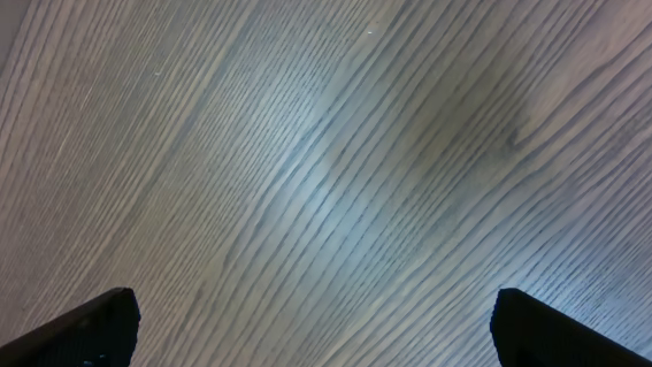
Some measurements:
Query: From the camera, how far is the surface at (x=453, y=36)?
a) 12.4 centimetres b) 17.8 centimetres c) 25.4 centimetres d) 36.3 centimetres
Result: c) 25.4 centimetres
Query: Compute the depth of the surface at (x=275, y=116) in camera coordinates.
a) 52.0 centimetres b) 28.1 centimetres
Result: b) 28.1 centimetres
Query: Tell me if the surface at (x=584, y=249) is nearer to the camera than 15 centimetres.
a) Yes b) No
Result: b) No
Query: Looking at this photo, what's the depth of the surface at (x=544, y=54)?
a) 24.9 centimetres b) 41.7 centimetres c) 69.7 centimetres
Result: a) 24.9 centimetres
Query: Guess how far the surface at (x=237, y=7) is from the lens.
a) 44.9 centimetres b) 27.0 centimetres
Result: b) 27.0 centimetres
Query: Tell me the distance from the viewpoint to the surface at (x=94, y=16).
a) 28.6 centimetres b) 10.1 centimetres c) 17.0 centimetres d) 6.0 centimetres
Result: a) 28.6 centimetres
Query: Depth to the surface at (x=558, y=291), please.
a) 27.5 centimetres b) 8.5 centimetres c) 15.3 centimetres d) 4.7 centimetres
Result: a) 27.5 centimetres
